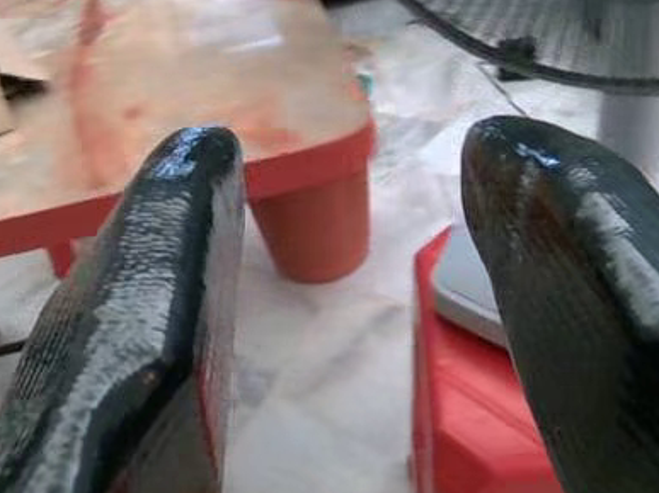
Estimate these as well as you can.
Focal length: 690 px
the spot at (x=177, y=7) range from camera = 41.2 cm
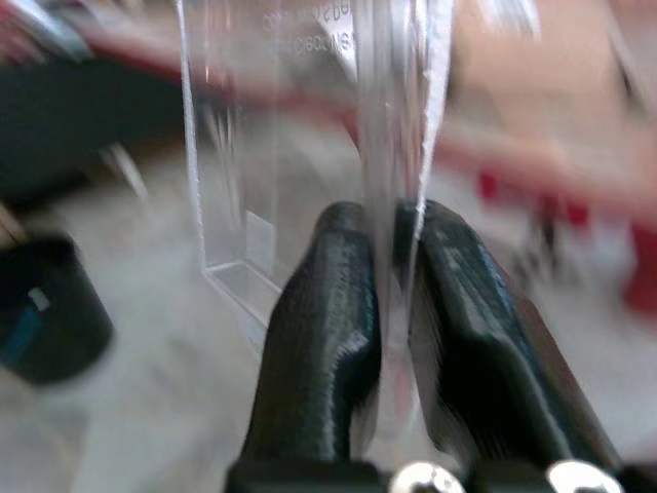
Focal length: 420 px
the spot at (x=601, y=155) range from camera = 25.7 cm
